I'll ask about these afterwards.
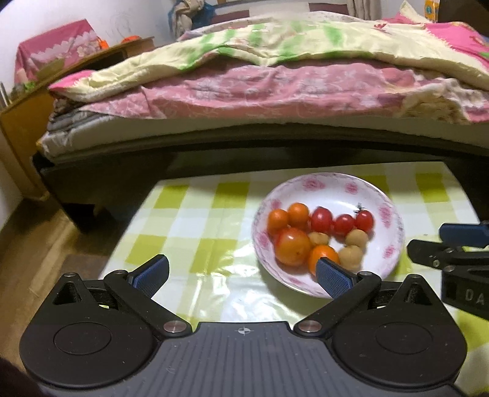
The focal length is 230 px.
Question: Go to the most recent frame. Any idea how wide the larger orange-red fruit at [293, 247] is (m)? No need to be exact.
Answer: 0.04

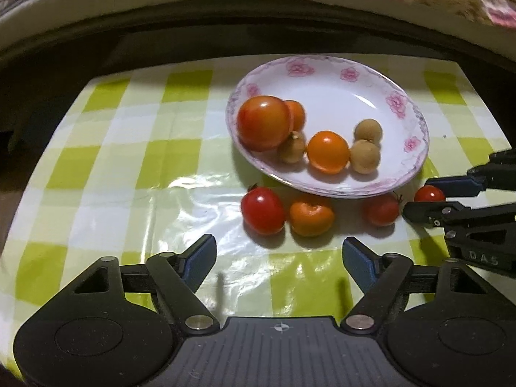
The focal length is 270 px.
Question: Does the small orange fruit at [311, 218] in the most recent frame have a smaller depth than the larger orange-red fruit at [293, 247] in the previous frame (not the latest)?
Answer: Yes

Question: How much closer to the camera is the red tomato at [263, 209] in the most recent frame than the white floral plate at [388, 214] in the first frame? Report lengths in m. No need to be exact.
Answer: 0.06

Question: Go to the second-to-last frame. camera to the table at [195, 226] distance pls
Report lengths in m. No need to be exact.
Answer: 0.34

